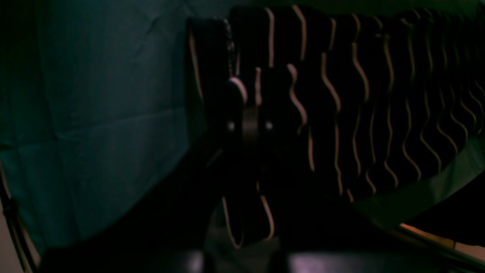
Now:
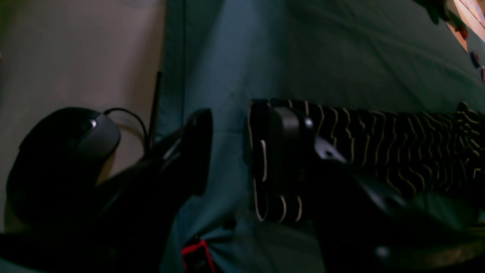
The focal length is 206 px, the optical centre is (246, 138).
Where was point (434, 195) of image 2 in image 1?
[470, 144]
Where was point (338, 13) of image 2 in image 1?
out of view
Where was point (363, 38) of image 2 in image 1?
out of view
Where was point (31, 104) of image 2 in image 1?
out of view
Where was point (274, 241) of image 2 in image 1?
[259, 253]
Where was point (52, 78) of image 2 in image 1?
out of view
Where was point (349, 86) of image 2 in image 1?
out of view
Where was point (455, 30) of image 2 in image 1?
out of view
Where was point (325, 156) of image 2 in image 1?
on the gripper
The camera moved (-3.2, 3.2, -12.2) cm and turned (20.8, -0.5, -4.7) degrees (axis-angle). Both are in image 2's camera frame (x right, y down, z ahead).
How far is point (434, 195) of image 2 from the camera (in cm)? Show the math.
Same point in image 1: (470, 144)
Lens distortion: too large to triangulate
Estimated depth ≈ 39.3 cm
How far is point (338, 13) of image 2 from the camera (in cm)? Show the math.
Same point in image 1: out of view, so can't triangulate
Estimated depth ≈ 38.4 cm
